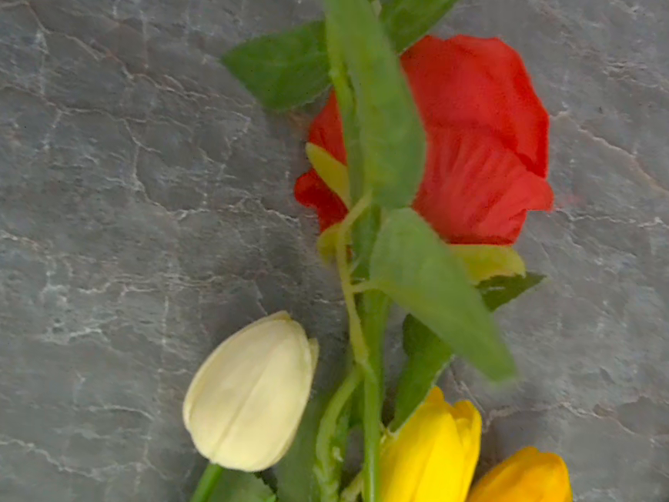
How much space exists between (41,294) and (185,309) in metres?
0.04

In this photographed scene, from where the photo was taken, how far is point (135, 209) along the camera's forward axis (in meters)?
0.17

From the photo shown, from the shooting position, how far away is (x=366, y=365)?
139 mm

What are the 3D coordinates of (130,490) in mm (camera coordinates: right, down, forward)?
(-63, 71, 173)

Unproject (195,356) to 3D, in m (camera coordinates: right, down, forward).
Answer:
(-0.044, 0.033, 0.178)

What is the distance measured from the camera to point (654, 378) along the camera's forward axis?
0.23 meters

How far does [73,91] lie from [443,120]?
115 millimetres

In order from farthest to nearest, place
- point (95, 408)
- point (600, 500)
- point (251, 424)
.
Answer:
point (600, 500) → point (95, 408) → point (251, 424)

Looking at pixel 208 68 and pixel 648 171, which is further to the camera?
pixel 648 171

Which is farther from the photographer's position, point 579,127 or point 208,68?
point 579,127

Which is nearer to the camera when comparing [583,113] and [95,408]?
[95,408]

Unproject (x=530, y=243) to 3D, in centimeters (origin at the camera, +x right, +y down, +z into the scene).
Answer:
(8.4, -0.3, 21.1)

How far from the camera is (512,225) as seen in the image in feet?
0.53

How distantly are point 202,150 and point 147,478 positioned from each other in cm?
10.1

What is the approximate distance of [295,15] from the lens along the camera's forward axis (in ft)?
0.62

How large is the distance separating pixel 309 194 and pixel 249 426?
0.07 m

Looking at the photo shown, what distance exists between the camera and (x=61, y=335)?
169mm

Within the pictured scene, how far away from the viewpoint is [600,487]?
21.7 centimetres

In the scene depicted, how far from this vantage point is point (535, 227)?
0.21 m

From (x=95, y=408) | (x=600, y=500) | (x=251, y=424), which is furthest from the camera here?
(x=600, y=500)

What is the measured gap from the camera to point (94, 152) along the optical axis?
0.17 metres

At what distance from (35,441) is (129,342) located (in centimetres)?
3.6

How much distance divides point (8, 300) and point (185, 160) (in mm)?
64
